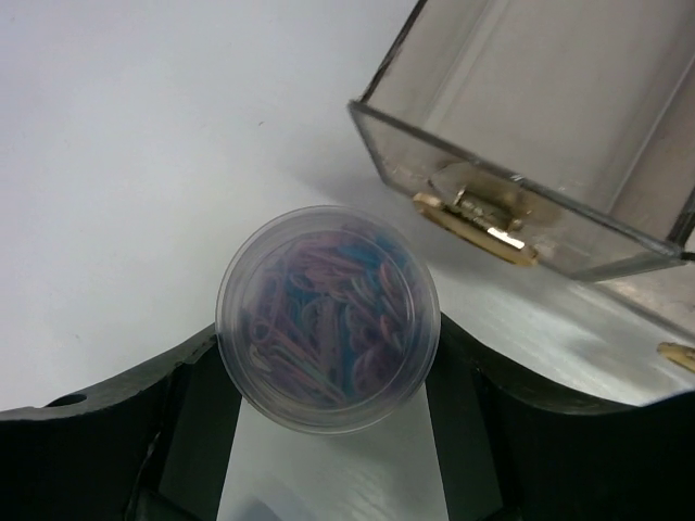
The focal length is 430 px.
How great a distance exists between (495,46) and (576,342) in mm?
114

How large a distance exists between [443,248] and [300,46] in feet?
0.34

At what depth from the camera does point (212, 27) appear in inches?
7.33

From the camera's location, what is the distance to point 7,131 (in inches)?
7.85

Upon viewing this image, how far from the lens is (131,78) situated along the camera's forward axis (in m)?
0.19

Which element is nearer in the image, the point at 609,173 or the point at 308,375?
the point at 308,375

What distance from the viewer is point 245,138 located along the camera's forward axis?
178mm

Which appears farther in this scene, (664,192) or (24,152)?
(24,152)

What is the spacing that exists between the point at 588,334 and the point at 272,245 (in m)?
0.11

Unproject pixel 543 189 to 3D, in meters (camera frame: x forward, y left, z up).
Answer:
(0.094, -0.043, 0.016)

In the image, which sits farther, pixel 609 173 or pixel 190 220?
pixel 190 220

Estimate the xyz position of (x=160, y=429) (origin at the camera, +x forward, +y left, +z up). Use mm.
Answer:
(80, 36, -31)

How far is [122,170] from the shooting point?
18.6 centimetres

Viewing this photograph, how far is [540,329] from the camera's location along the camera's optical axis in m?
0.15

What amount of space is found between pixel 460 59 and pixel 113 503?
0.17 meters

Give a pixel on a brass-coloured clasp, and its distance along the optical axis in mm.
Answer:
[478,212], 118 mm

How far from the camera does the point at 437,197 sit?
12.3 centimetres

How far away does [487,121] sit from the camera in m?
0.16
